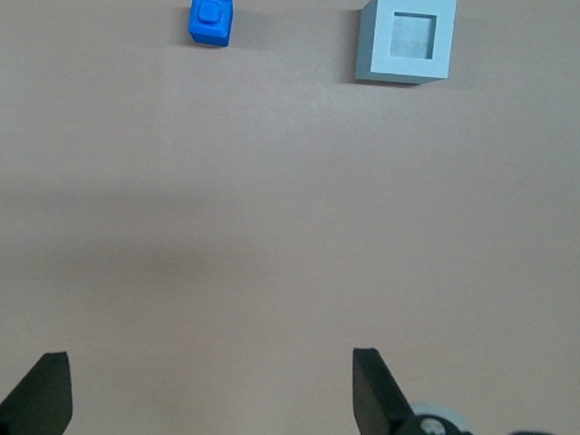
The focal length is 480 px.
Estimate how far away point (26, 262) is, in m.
0.643
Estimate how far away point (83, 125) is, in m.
0.626
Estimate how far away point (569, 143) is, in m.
0.637
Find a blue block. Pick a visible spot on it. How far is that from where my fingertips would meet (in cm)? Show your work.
Where the fingertips would meet: pixel (216, 347), depth ≈ 15.5 cm
Blue block: pixel (211, 11), depth ≈ 54.3 cm
Forward = object depth − fingertip depth = 54.3 − 15.5 = 38.8 cm
Right of the fingertips ≈ -3.0 cm
Down from the fingertips ≈ -24.9 cm
Straight-line distance = √(forward² + right² + down²) = √(38.8² + (-3.0)² + (-24.9)²) = 46.2 cm
